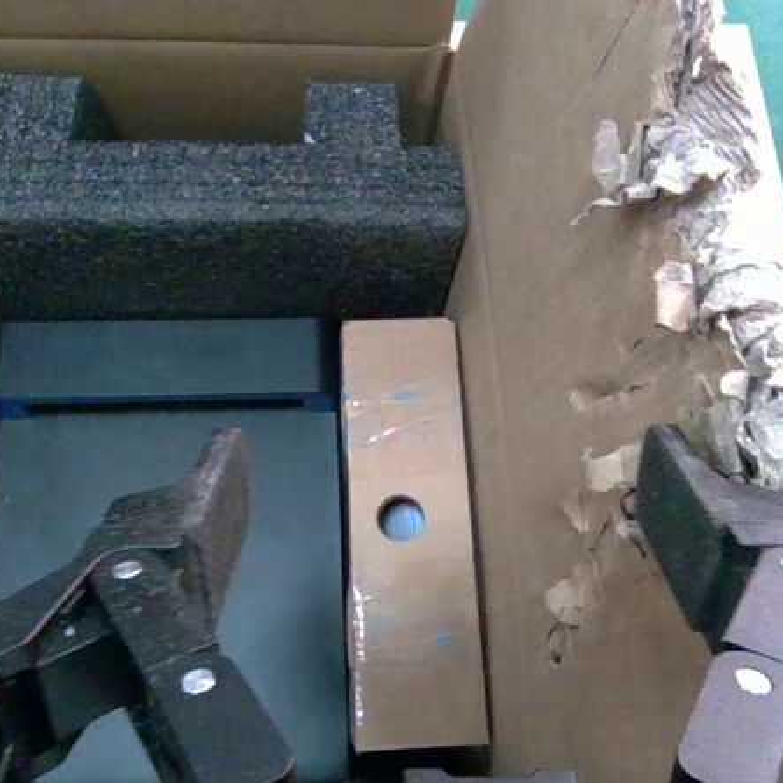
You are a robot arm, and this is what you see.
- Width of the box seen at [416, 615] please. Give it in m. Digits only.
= 0.053
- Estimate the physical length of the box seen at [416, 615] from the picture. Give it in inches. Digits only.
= 7.1
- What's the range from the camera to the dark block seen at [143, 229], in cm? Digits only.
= 31.5
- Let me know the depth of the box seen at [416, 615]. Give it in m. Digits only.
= 0.313
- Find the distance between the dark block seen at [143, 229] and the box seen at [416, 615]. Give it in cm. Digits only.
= 19.5
